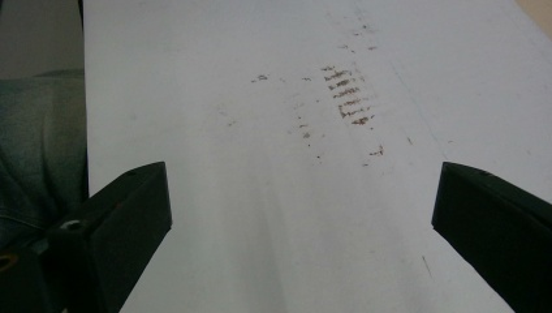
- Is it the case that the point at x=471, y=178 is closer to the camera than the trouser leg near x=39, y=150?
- Yes
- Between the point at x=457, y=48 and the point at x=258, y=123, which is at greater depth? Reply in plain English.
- Between the point at x=457, y=48 and the point at x=258, y=123, the more distant from the lens is the point at x=457, y=48.
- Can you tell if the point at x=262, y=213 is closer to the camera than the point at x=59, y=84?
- Yes
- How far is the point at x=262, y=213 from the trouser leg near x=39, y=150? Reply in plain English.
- In the real scene, the point at x=262, y=213 and the trouser leg near x=39, y=150 are separated by 12.9 inches, point to point.
